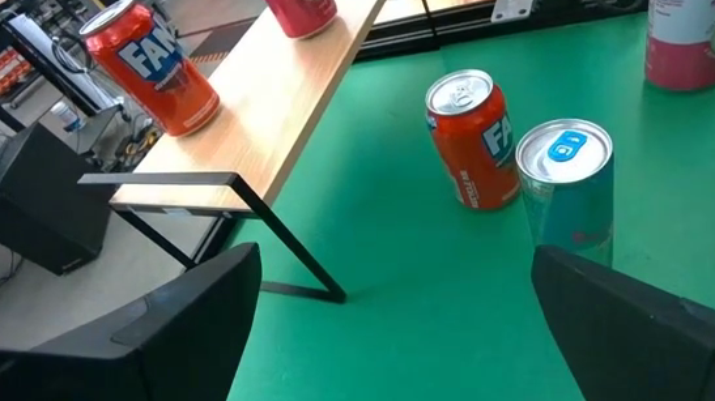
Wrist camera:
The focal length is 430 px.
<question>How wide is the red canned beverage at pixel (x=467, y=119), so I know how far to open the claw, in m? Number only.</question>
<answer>0.060</answer>
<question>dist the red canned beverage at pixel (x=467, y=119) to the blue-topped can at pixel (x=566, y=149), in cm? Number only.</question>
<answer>9.3</answer>
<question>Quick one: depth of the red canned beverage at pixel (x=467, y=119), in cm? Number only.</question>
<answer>32.7</answer>
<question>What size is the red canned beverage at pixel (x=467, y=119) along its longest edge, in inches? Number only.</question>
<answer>5.0</answer>
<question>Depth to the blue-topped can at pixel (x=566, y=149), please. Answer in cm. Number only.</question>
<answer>24.8</answer>
